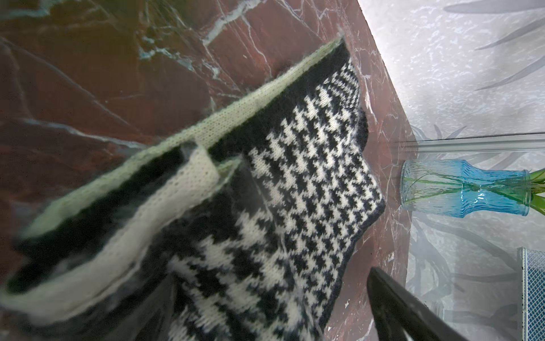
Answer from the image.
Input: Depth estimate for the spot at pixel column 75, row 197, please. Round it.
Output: Roughly 0.08 m.
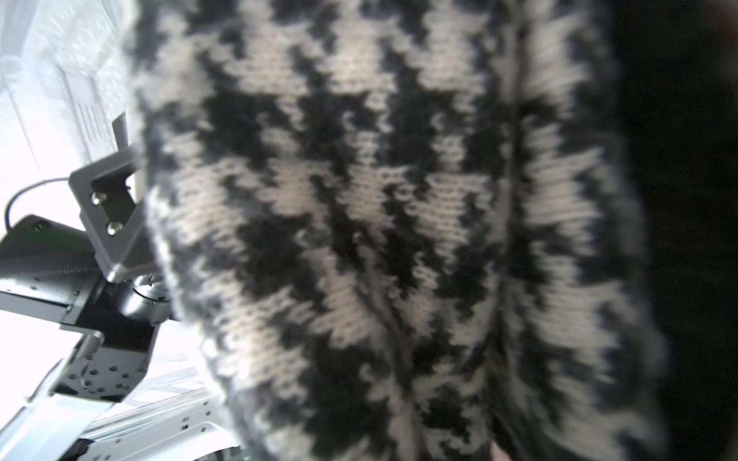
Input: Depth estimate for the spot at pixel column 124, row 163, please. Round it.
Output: Roughly 0.15 m.
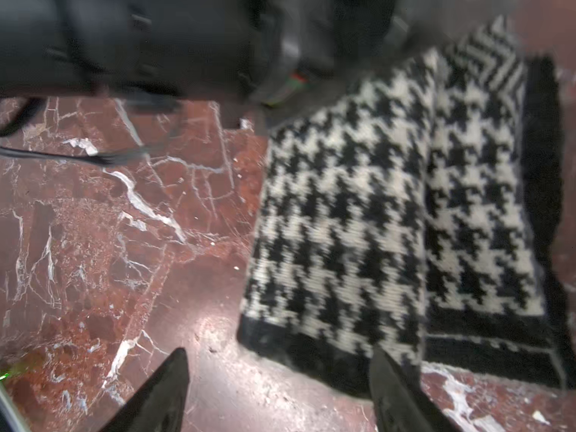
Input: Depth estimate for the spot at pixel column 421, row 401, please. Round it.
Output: Roughly 0.07 m.
